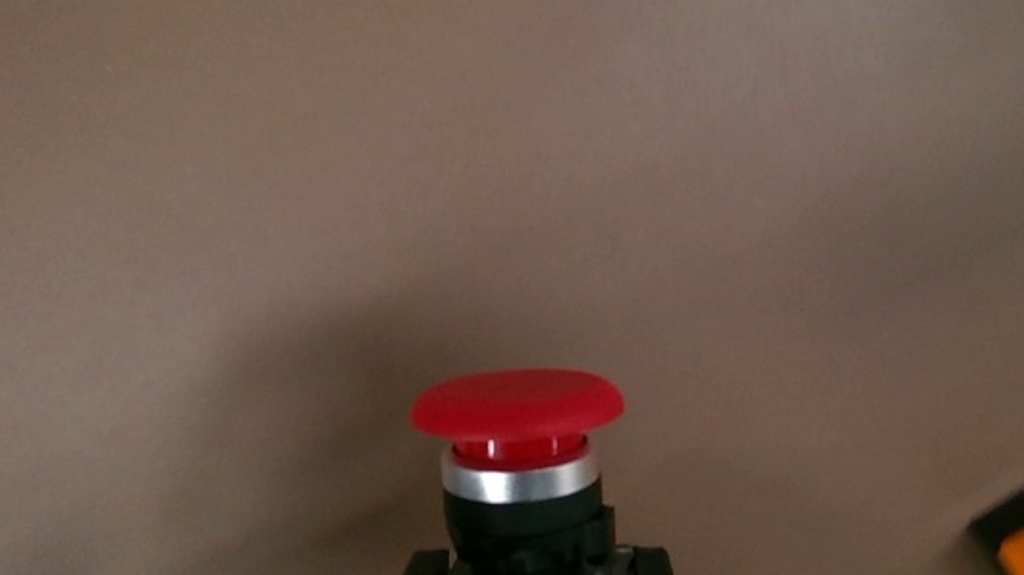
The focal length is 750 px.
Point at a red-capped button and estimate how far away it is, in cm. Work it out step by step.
Position in the image: (517, 419)
Endpoints: (413, 418), (616, 418)
Size in the image = 616 − 413 = 203 px
True size ≈ 3.8 cm
Distance = focal length × true size ÷ size in the image = 750 × 3.8 ÷ 203 = 14.0 cm
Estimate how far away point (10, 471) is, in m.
0.403
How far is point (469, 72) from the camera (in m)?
0.384
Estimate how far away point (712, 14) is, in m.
0.385
